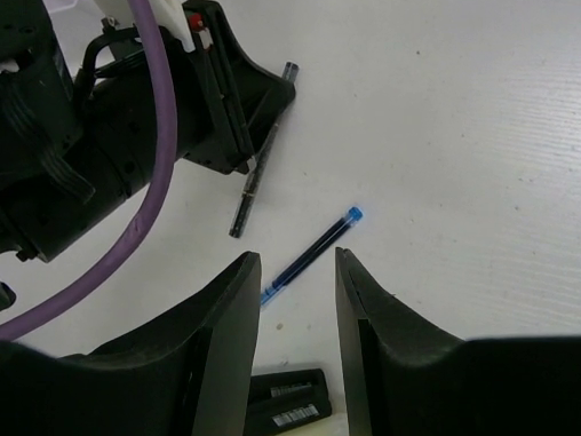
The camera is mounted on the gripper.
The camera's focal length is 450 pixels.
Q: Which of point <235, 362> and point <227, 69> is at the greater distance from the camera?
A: point <227, 69>
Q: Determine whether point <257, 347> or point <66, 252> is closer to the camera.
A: point <257, 347>
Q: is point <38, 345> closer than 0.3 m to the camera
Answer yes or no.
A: no
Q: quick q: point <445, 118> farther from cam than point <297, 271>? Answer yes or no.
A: no
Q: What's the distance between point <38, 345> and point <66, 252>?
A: 0.102 m
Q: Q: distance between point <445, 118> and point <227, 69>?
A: 0.144 m
